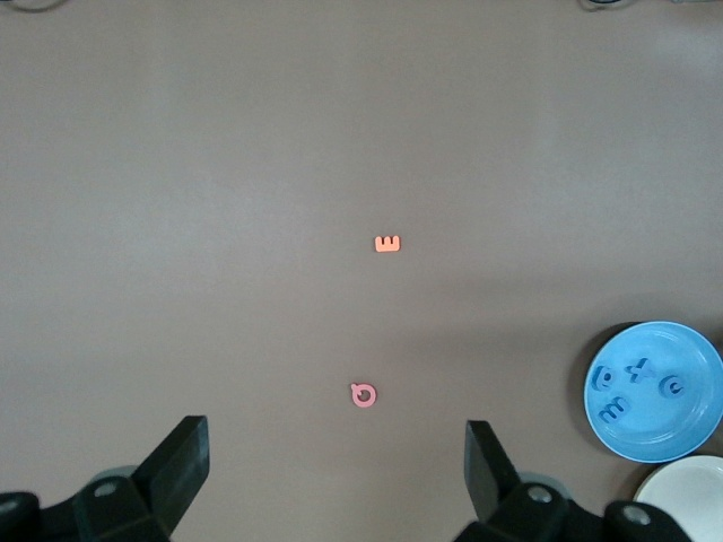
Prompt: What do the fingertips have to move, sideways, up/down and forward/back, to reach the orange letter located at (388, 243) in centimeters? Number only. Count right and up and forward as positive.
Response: (+4.1, +6.8, +43.9)

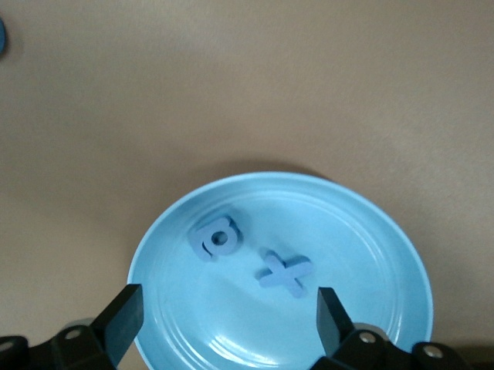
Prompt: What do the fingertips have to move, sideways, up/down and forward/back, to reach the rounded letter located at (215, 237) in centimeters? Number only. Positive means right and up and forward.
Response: (-1.3, +2.5, +4.4)

